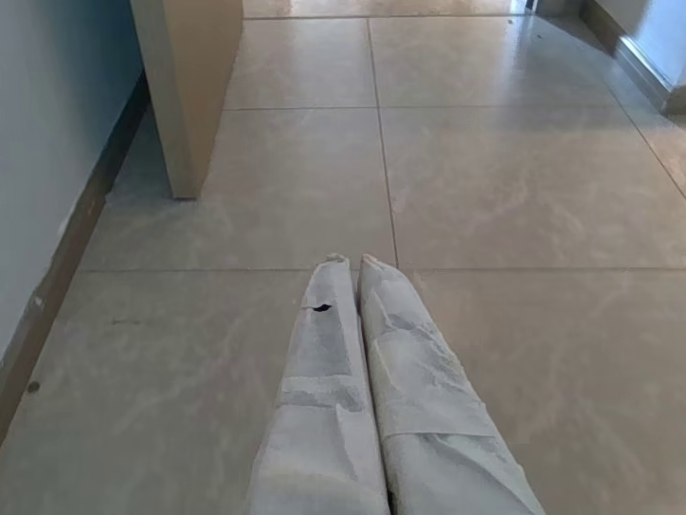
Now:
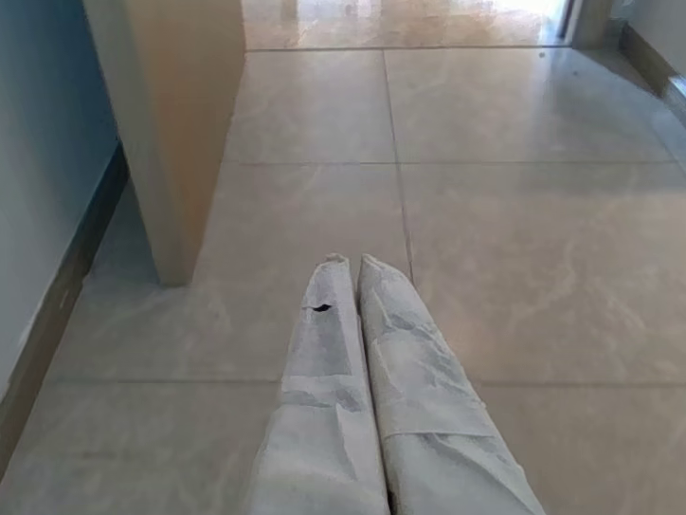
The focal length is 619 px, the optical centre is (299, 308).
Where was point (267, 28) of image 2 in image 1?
[262, 0]
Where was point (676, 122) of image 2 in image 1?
[623, 75]
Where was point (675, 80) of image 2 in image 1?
[624, 38]
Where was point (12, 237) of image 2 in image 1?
[53, 144]
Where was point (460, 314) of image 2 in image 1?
[429, 220]
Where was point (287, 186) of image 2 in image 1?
[281, 126]
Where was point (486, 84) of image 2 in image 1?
[459, 46]
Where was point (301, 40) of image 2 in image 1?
[294, 9]
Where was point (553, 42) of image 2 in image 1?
[522, 11]
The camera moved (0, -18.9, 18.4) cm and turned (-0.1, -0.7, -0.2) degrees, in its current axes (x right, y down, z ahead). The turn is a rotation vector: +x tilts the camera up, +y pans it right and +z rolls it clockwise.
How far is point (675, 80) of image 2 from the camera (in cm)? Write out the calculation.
Match in image 1: (624, 38)
Lens distortion: small
With the camera's turn undone = (624, 38) rotated by (0.1, 0.7, 0.2) degrees = (635, 36)
Parallax in y = 36 - 80 = -44 px
Pixels from centre = 36 - 308 = -272 px
Depth = (focal length × move down - pixels from centre × move ahead) / parallax = (619 × (-18.9) - (-272) × 18.4) / (-44) = (-11699.1 - (-5004.8)) / (-44) = -6694.3 / (-44) = 152.1 cm
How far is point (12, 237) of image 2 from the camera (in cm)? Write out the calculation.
Match in image 1: (53, 144)
Lens distortion: small
With the camera's turn undone = (53, 144) rotated by (0.1, 0.7, 0.2) degrees = (62, 143)
Parallax in y = 143 - 237 = -94 px
Pixels from centre = 143 - 308 = -165 px
Depth = (focal length × move down - pixels from centre × move ahead) / parallax = (619 × (-18.9) - (-165) × 18.4) / (-94) = (-11699.1 - (-3036)) / (-94) = -8663.1 / (-94) = 92.2 cm
